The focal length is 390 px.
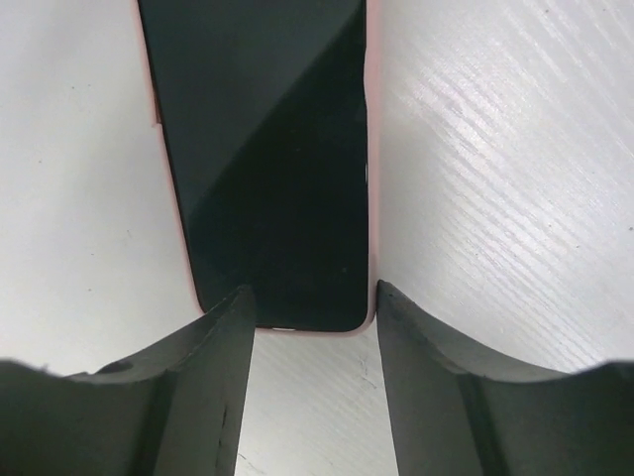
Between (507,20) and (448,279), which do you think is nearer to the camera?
(507,20)

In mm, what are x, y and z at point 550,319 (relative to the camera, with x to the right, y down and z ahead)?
(92, 30, 152)

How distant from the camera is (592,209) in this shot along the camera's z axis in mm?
133

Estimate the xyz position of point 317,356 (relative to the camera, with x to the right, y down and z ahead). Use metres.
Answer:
(0.000, 0.051, 0.173)

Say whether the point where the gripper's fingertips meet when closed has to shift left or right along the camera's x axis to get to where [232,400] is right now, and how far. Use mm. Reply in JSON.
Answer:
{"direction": "left", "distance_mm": 22}

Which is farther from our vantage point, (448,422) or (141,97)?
(141,97)

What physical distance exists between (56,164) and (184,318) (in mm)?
82

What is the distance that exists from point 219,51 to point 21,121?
9.0 cm

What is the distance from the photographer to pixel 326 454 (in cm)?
19.7

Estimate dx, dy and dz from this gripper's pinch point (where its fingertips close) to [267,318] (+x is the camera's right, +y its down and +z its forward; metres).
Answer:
(-0.019, 0.013, 0.009)

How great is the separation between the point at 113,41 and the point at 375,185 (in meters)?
0.103

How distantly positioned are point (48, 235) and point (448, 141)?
0.168 meters

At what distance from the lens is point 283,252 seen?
0.467ft

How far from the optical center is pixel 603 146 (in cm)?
12.5

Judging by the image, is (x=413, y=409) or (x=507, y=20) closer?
(x=413, y=409)

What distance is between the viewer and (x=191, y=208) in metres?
0.144

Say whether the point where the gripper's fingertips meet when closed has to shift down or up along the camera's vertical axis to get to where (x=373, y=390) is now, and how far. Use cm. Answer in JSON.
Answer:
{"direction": "down", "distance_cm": 5.0}

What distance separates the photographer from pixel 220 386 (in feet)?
0.306

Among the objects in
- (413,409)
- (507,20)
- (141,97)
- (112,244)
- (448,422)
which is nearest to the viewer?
(448,422)

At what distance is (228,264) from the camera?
151mm

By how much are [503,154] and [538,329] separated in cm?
7.4

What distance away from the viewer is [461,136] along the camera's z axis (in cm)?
12.9

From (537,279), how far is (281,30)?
0.125m

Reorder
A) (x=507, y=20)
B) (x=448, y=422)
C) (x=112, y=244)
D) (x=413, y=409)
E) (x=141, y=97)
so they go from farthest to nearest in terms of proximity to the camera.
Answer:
(x=112, y=244) → (x=141, y=97) → (x=507, y=20) → (x=413, y=409) → (x=448, y=422)

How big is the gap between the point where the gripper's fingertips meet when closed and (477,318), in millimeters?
67

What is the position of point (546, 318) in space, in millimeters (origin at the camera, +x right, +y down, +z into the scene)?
(90, 30, 152)

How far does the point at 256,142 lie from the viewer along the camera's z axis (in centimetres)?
12.7
